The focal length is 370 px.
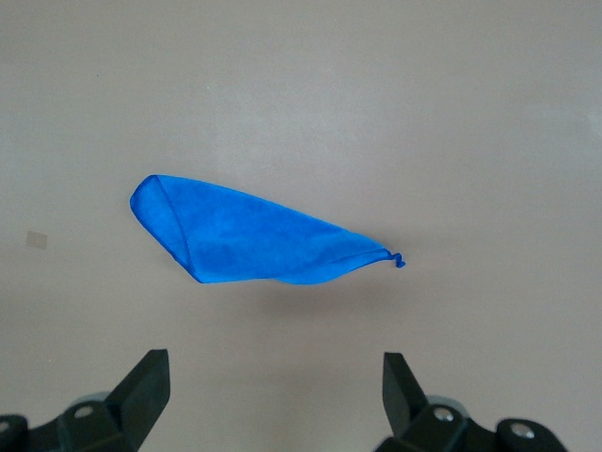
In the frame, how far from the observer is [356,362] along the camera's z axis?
577mm

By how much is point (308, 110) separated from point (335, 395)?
444 millimetres

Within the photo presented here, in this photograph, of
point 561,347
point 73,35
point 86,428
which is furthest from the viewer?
point 561,347

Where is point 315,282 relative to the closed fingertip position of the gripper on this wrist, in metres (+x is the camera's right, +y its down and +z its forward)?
(0.029, 0.023, 0.379)

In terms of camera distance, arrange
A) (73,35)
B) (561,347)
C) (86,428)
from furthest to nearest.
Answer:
(561,347) > (73,35) > (86,428)

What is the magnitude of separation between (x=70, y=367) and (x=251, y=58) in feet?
1.811

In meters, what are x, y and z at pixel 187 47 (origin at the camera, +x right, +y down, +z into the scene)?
(-0.163, -0.253, 0.509)

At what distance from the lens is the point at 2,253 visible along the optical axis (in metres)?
0.547

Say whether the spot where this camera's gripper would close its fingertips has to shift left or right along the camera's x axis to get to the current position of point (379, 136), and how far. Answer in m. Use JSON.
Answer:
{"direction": "right", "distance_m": 0.122}

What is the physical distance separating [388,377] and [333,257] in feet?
1.295

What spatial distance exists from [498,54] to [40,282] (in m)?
0.759

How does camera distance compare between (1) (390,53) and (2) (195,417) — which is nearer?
(1) (390,53)

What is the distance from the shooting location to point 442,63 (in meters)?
0.515

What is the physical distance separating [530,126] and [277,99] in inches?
14.63

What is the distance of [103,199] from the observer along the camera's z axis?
21.19 inches

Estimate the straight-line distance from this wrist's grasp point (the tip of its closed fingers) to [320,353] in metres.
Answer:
0.436

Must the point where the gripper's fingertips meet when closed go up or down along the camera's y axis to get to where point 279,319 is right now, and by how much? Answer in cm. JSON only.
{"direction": "down", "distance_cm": 8.4}

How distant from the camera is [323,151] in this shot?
532mm

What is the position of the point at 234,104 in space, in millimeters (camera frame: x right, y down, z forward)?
(-98, -175, 521)

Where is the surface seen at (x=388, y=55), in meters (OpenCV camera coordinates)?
(0.120, -0.244, 0.513)

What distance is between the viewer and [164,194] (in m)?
0.526

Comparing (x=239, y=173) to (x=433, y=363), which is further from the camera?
(x=433, y=363)

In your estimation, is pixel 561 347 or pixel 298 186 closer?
pixel 298 186

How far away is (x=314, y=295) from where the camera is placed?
563 millimetres

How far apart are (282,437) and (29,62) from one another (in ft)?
2.235

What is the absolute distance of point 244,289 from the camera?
1.842ft

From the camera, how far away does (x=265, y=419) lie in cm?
58.9
